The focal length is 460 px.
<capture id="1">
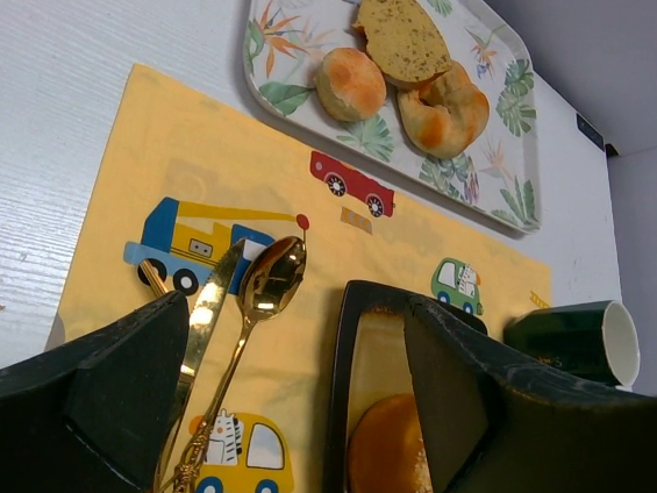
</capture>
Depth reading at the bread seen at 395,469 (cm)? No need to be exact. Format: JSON {"answer_cm": 30}
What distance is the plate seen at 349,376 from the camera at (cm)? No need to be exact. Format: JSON {"answer_cm": 35}
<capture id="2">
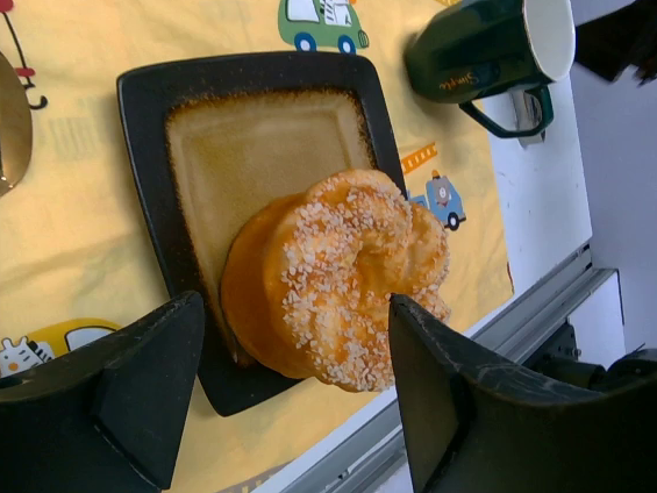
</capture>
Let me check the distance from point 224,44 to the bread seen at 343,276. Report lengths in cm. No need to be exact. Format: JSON {"answer_cm": 17}
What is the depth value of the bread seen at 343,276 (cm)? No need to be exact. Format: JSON {"answer_cm": 22}
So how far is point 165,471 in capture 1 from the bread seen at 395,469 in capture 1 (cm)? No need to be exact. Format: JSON {"answer_cm": 15}
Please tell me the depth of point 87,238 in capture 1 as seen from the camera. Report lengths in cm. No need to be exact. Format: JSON {"answer_cm": 27}
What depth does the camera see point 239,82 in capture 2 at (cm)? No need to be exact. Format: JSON {"answer_cm": 26}
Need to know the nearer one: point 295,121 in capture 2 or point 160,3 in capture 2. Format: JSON {"answer": "point 160,3 in capture 2"}
